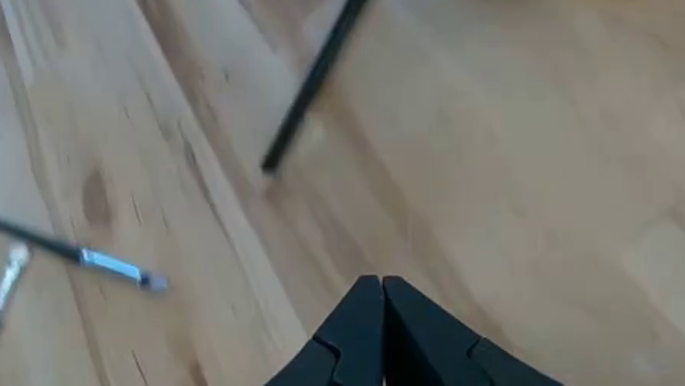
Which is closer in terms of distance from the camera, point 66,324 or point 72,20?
point 66,324

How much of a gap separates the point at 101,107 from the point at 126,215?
6.5cm

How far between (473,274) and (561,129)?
49 mm

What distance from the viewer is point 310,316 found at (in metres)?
0.161

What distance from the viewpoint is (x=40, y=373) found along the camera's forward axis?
0.697ft

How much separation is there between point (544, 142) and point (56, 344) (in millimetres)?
213

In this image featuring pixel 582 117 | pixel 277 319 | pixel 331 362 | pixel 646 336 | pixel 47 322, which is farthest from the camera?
pixel 47 322

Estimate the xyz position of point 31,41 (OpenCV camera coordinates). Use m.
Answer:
(-0.185, -0.090, 0.293)

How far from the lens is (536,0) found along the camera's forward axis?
15.6 centimetres

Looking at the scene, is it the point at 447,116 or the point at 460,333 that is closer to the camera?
the point at 460,333

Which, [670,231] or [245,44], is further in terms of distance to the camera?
[245,44]

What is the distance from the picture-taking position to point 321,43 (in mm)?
191

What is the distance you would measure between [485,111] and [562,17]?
0.119ft

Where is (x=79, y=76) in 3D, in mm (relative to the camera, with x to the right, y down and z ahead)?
(-139, -61, 260)

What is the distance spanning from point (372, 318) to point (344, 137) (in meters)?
0.102

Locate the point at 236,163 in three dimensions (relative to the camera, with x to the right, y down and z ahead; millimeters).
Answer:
(-42, -11, 194)

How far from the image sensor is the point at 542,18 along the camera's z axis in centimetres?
15.4

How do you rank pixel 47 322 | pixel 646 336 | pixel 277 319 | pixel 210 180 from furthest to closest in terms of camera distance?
pixel 47 322
pixel 210 180
pixel 277 319
pixel 646 336

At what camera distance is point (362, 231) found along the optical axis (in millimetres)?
161

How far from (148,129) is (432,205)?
139mm

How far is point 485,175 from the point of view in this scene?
0.486 ft

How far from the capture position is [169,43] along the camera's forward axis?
233 mm

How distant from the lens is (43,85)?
0.273 m
